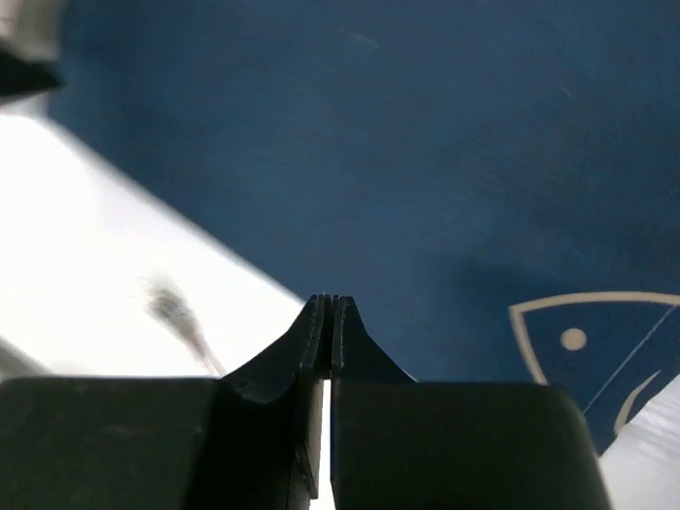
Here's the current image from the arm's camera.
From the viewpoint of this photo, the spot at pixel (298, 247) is 262 mm away.
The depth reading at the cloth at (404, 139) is 220 mm.
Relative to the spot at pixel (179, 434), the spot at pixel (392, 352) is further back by 218 mm.
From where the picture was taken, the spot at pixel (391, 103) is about 219 mm away.
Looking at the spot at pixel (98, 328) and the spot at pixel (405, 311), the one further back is the spot at pixel (98, 328).
